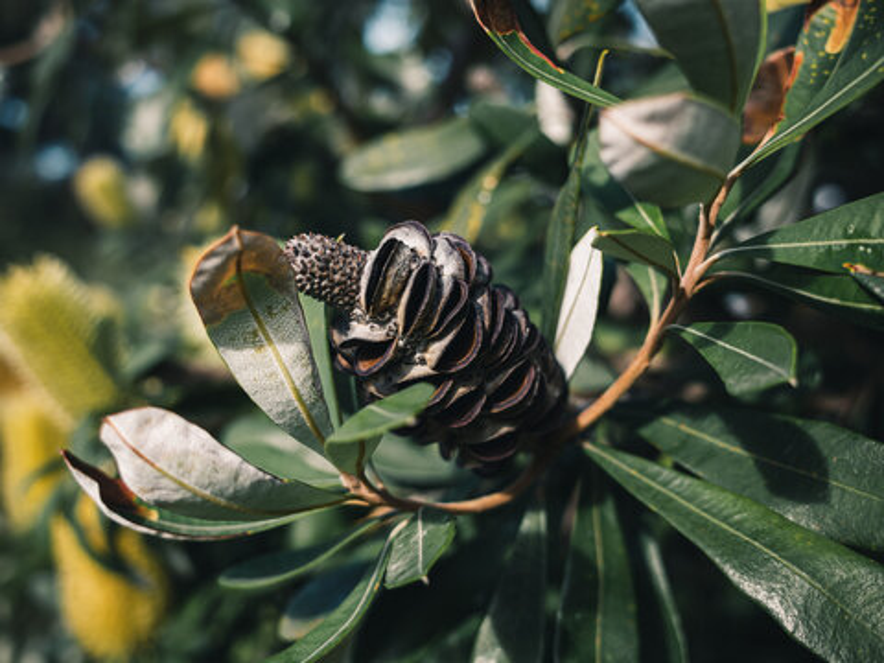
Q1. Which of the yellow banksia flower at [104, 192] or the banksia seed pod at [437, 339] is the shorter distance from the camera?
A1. the banksia seed pod

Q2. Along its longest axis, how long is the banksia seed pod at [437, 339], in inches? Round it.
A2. 4 in

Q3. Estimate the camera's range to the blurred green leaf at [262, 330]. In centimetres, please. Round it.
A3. 27 cm

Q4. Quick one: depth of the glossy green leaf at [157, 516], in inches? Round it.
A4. 11 in

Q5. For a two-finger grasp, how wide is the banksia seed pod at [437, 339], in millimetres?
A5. 51 mm

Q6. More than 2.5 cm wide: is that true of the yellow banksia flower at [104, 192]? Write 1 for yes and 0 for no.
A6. 1

